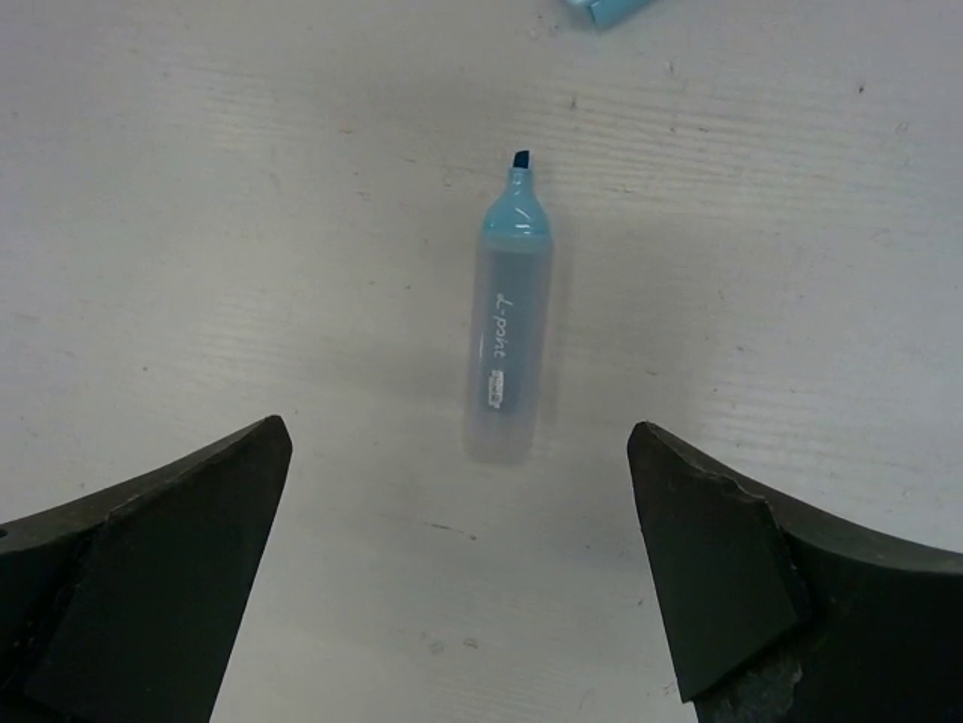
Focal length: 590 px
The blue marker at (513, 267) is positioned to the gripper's right.
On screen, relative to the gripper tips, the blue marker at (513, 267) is higher.
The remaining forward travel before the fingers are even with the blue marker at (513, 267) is 6.4cm.
